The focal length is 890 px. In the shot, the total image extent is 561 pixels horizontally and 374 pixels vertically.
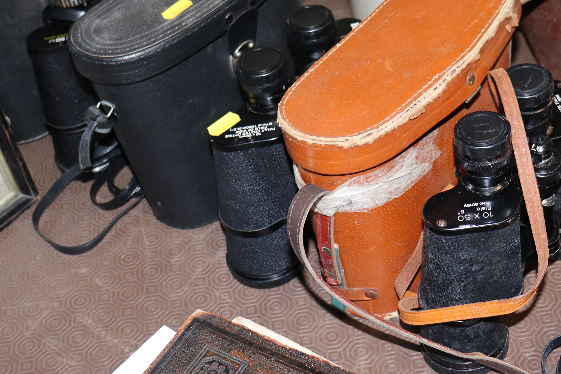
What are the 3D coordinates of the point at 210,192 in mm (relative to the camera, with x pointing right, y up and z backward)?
(-82, -6, -1069)

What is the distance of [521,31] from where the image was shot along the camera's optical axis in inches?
45.4

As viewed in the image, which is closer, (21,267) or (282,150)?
(282,150)

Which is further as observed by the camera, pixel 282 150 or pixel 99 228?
pixel 99 228

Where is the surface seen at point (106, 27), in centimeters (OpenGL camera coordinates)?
(-18, 17, -94)

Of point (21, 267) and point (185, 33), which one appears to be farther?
point (21, 267)

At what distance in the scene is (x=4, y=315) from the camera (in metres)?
1.06

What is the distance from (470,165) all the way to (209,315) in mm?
310

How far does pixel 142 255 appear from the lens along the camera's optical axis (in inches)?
42.9

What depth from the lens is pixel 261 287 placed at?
1020mm

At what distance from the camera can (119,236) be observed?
112cm

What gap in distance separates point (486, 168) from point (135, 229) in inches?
20.1

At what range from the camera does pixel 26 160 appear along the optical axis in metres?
1.24

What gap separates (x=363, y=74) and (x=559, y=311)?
34 cm

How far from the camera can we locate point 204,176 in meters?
1.05

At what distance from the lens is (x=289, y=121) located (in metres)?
0.80

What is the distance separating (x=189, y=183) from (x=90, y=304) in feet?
0.59

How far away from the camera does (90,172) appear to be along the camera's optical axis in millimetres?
1180

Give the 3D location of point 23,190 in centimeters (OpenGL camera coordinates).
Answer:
(-32, 0, -116)

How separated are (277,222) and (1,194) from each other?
39 centimetres

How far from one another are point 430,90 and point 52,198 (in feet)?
1.68
